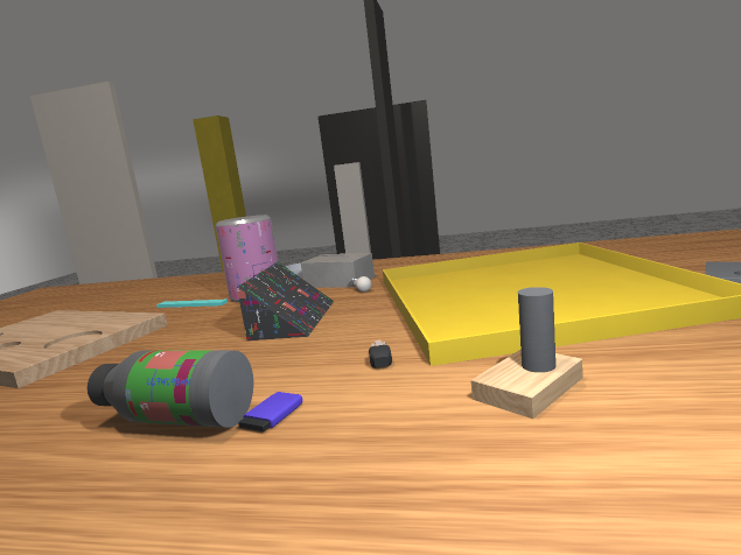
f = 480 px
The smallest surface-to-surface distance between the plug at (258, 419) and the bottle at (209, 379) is 5 mm.
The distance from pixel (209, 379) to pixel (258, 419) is 42 mm.
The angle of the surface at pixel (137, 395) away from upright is 12°.
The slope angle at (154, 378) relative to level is 51°.
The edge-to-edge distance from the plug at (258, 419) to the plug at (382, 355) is 67 mm.
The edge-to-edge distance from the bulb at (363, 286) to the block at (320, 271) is 7 mm.
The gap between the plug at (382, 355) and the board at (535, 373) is 83 mm.
